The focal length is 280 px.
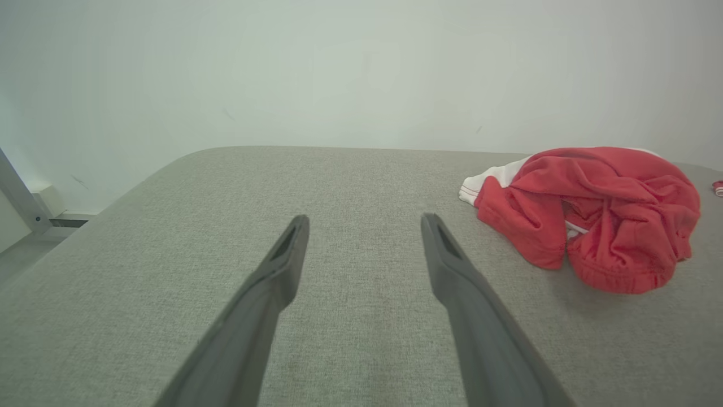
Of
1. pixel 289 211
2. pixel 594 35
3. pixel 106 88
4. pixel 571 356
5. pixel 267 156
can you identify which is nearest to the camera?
pixel 571 356

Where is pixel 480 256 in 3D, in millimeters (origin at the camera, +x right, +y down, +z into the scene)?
(110, 37, 245)

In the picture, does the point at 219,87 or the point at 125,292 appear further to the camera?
the point at 219,87

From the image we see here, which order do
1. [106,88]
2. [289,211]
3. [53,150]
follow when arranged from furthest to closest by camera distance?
[53,150], [106,88], [289,211]

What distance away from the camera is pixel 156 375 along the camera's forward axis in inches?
6.87

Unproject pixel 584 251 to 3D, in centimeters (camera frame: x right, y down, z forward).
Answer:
(16.9, 2.7, 19.9)

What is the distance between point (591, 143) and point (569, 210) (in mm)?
568

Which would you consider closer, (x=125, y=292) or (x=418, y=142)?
(x=125, y=292)

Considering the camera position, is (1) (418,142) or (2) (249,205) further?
(1) (418,142)

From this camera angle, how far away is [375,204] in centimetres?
30.8

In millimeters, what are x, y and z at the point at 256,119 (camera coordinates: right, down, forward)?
(-235, -220, 624)

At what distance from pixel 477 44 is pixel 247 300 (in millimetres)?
646

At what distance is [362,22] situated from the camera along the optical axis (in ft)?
1.709

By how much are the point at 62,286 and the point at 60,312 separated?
0.107 feet

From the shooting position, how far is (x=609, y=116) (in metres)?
0.598

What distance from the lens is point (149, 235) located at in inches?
10.90

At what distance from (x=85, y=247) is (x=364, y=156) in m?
0.352

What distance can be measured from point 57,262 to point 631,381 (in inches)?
19.01

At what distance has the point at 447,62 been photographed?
0.554 meters

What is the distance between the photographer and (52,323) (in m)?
0.201

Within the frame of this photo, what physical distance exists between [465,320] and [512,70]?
25.82 inches

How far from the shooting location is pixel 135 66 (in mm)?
566

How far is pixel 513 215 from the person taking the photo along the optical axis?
0.819 feet
